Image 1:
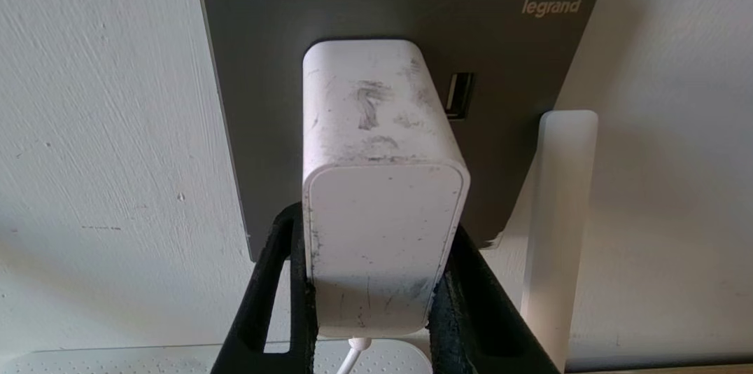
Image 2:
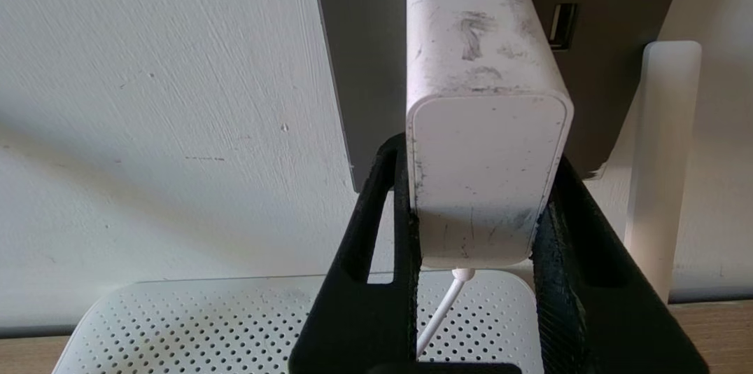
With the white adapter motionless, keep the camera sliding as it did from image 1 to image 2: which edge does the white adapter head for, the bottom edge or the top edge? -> The top edge
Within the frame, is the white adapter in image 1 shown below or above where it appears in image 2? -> Below
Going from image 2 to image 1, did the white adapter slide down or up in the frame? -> Down
